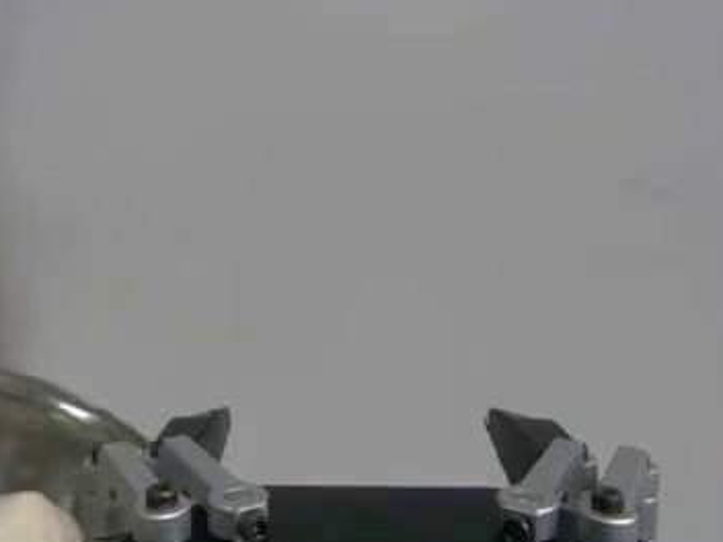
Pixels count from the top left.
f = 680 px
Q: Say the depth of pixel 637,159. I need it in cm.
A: 45.5 cm
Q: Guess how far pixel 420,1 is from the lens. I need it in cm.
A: 57.7 cm
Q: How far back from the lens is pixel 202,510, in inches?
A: 6.1 in
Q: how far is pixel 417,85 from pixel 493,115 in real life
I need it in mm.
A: 78 mm
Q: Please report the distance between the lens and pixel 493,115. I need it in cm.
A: 52.4 cm
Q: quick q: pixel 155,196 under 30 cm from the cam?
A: no
